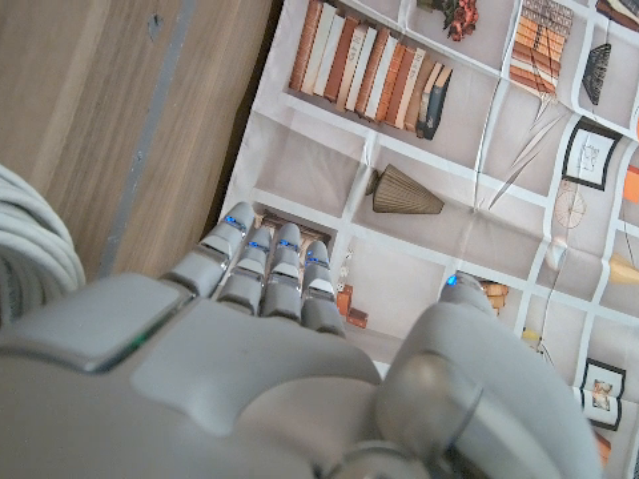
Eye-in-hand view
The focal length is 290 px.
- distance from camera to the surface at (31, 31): 14.1 cm.
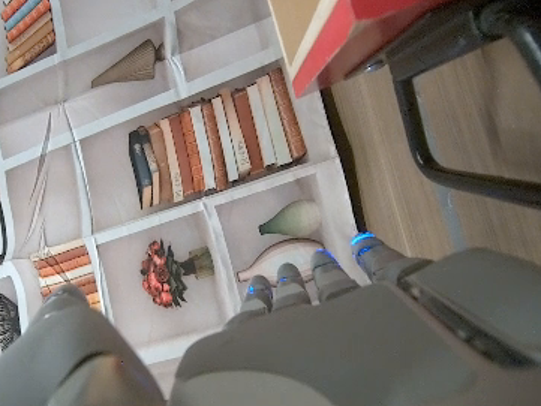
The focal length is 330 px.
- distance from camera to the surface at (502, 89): 19.0 cm.
